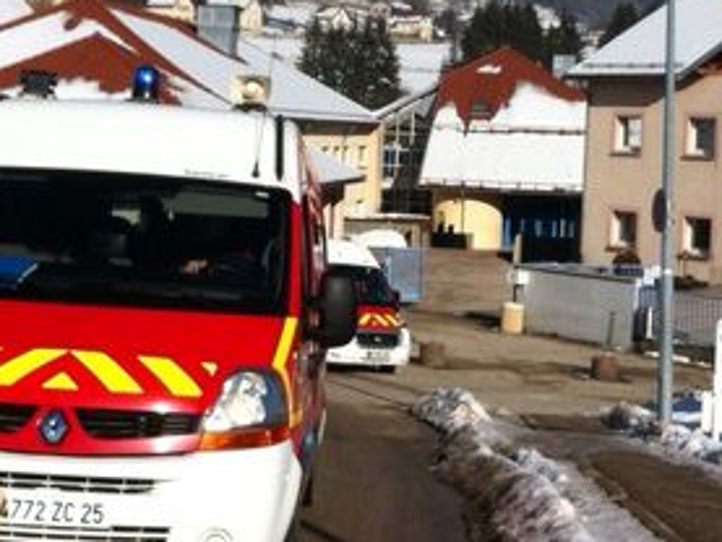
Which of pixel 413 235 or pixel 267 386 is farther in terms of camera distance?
pixel 413 235

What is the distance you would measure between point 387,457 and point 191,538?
10.4 meters

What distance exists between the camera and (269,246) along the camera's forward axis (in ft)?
30.0

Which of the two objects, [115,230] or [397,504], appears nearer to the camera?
[115,230]

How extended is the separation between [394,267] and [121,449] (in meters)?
44.2

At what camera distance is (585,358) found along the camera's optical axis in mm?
41555

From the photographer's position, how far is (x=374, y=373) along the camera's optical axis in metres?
32.8

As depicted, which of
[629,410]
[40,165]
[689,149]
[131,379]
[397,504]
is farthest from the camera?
[689,149]

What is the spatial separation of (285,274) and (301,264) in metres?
0.19

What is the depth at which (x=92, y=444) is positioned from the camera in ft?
25.2

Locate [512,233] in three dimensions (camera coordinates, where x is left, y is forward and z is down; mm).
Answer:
(-6472, 79063, -1618)

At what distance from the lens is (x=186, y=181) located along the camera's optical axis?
9.24 m

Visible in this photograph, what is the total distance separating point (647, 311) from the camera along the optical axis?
43854 millimetres

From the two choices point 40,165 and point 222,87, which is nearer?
point 40,165

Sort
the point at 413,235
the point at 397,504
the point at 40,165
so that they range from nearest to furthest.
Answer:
1. the point at 40,165
2. the point at 397,504
3. the point at 413,235

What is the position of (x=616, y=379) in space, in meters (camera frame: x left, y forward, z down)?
(-5.05, 36.49, 2.14)

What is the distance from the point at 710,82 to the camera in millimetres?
54965

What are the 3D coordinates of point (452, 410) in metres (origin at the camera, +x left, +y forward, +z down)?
(-1.17, 23.71, 1.79)

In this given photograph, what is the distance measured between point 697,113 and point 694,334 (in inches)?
525

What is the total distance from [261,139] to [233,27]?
221ft

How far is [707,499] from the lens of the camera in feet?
49.1

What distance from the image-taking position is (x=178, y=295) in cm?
861

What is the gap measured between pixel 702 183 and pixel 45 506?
4931 centimetres
